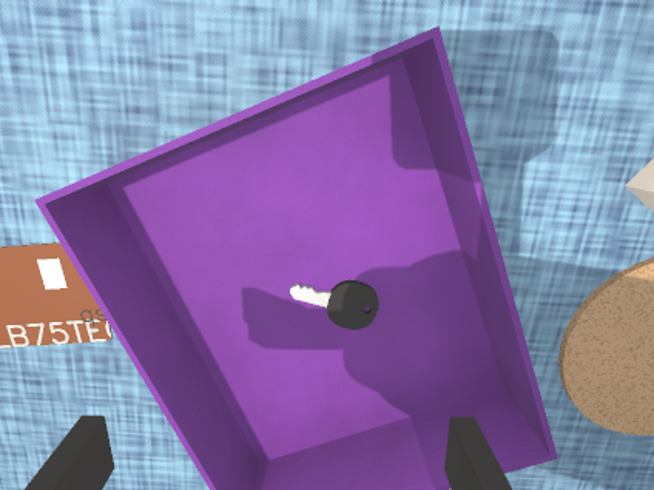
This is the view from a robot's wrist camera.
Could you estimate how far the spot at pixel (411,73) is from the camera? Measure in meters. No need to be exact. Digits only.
0.16
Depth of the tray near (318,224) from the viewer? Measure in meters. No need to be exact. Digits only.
0.19
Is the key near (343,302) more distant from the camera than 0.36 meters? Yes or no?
no
